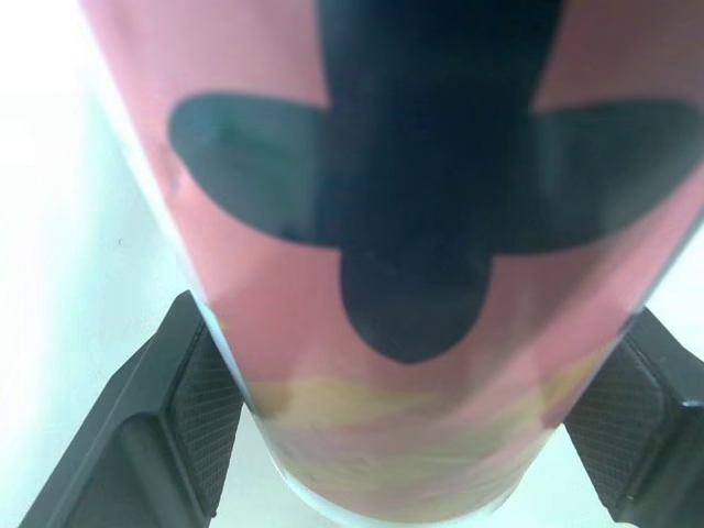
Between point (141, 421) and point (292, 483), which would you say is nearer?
point (141, 421)

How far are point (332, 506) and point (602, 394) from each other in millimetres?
49

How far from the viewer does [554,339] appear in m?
0.06

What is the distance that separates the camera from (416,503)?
0.07m

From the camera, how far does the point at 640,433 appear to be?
6.1 cm

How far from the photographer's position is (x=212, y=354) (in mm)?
66

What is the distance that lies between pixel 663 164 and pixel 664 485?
4.6 centimetres

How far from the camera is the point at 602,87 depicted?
0.116 feet

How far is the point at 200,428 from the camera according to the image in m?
0.06

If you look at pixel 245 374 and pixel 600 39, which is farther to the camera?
pixel 245 374

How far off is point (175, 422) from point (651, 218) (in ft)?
0.21

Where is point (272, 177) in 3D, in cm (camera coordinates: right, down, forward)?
(-0.8, -0.9, 4.3)

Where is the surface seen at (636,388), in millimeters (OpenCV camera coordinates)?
(40, 18, 61)

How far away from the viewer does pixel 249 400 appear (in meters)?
0.07

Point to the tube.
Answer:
[408, 253]

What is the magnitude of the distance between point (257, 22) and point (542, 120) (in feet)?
0.08

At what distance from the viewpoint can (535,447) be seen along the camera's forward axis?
7.2 cm
